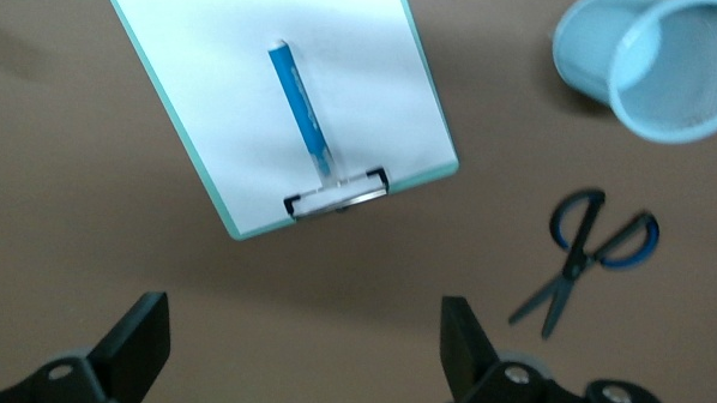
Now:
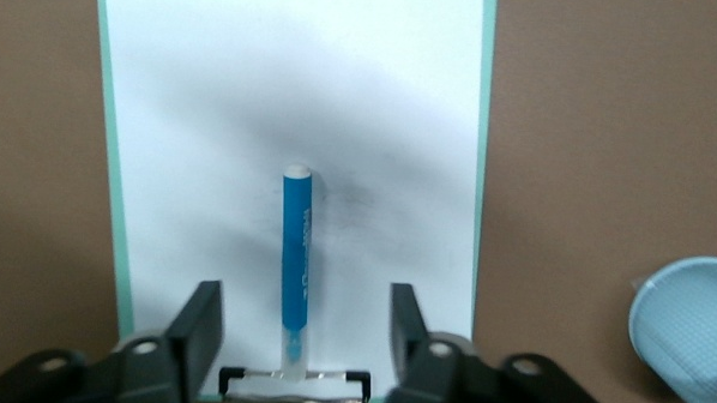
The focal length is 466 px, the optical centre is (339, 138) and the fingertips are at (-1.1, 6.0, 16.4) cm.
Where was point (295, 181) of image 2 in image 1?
[277, 51]
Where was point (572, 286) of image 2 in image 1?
[504, 53]
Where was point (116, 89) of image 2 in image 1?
[141, 40]
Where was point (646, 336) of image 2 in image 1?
[568, 68]
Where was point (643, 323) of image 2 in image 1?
[563, 60]
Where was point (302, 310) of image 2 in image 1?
[318, 136]
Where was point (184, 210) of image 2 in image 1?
[216, 103]
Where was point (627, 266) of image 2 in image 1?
[541, 22]
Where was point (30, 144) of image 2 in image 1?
[105, 99]
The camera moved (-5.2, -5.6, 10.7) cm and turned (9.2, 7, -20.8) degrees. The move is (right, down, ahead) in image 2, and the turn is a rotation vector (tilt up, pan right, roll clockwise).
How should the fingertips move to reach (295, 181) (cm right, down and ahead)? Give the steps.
Match in image 1: (277, 51)
Lens distortion: small
Corrected for the turn = (277, 51) rotated by (-9.2, -7, 20.8) degrees = (243, 98)
Shift in y = 98 − 181 = -83 px
Pixels from centre = 98 − 138 = -40 px
Depth = (focal length × move down − pixels from centre × move ahead) / shift = (466 × (-5.6) − (-40) × 10.7) / (-83) = (-2609.6 − (-428)) / (-83) = -2181.6 / (-83) = 26.3 cm
Right of the camera = (x − centre x) × depth / focal length = (295 − 339) × 26.3 / 466 = -2.5 cm
Down from the camera = (y − centre y) × depth / focal length = (181 − 138) × 26.3 / 466 = 2.4 cm
Offset = (right, down, depth) − fingertips = (-2.5, 2.4, 26.3) − (-1.1, 6.0, 16.4) = (-1.4, -3.6, 9.9) cm
Would the fingertips close on that exact spot? no
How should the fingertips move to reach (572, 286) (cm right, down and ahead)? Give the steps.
Match in image 1: (504, 53)
Lens distortion: small
Corrected for the turn = (504, 53) rotated by (-9.2, -7, 20.8) degrees = (448, 180)
Shift in x = 448 − 572 = -124 px
Pixels from centre = 448 − 339 = 109 px
Depth = (focal length × move right − pixels from centre × move ahead) / shift = (466 × (-5.2) − 109 × 10.7) / (-124) = (-2423.2 − 1166.3) / (-124) = -3589.5 / (-124) = 28.9 cm
Right of the camera = (x − centre x) × depth / focal length = (572 − 339) × 28.9 / 466 = 14.4 cm
Down from the camera = (y − centre y) × depth / focal length = (286 − 138) × 28.9 / 466 = 9.2 cm
Offset = (right, down, depth) − fingertips = (14.4, 9.2, 28.9) − (-1.1, 6.0, 16.4) = (15.5, 3.2, 12.5) cm
Would the fingertips close on that exact spot? no
